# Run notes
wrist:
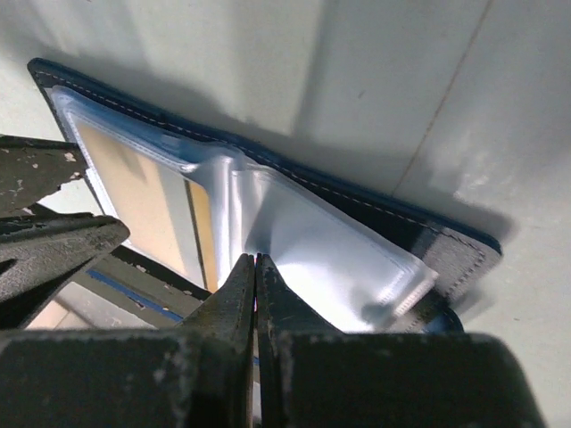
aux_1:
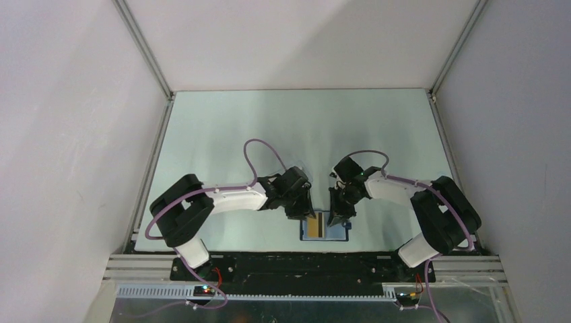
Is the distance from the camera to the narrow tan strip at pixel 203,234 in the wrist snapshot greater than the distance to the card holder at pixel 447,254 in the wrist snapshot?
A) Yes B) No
A)
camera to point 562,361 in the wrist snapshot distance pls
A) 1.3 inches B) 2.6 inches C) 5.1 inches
C)
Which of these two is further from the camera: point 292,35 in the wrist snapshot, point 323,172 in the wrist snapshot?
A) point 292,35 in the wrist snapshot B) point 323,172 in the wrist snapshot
B)
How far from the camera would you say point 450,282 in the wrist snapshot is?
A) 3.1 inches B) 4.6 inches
B)
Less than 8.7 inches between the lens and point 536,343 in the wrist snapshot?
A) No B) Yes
B)
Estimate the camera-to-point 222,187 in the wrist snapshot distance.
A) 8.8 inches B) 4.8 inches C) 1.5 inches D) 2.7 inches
B)
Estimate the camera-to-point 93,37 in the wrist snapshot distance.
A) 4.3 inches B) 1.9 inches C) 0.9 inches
A)
